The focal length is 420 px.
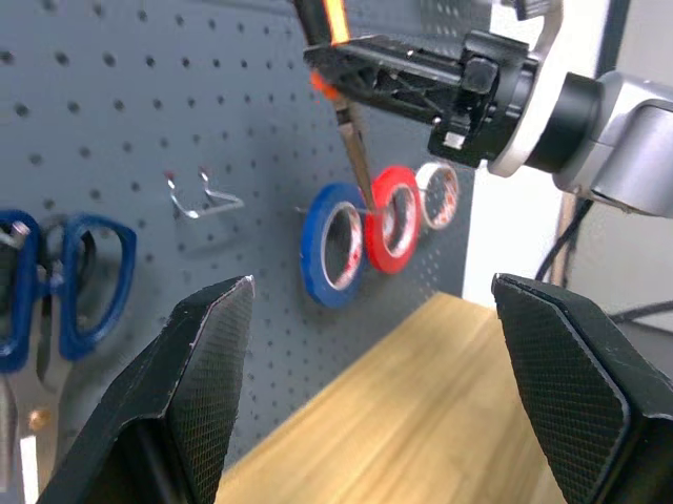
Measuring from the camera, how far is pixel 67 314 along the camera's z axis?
0.206 meters

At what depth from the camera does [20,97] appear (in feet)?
0.686

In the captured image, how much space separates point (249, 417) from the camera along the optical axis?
0.410m

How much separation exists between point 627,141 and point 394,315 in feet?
1.500

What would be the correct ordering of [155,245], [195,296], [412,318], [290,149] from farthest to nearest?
1. [412,318]
2. [290,149]
3. [155,245]
4. [195,296]

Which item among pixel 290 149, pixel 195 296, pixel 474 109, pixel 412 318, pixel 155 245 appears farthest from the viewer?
pixel 412 318

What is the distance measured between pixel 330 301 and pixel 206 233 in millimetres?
142

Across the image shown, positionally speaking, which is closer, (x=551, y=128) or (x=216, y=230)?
(x=551, y=128)

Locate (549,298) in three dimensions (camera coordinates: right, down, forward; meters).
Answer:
(0.042, 0.010, 0.082)

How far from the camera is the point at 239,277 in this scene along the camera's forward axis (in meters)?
0.101

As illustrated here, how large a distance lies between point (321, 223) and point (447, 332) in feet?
1.064

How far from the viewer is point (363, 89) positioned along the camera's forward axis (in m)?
0.200

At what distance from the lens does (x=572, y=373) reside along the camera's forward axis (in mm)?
71

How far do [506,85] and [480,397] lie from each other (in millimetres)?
390

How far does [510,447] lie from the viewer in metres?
0.409

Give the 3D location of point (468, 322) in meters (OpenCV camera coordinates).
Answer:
(0.196, 0.108, 0.618)

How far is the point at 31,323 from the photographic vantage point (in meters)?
0.192

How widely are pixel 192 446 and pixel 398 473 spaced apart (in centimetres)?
37.2

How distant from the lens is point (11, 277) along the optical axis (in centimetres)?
18.6

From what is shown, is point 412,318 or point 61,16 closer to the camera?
point 61,16

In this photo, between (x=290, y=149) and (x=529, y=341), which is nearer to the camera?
(x=529, y=341)

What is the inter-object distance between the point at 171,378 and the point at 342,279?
0.350 meters

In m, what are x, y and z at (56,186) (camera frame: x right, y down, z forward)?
(-0.158, -0.036, 0.229)
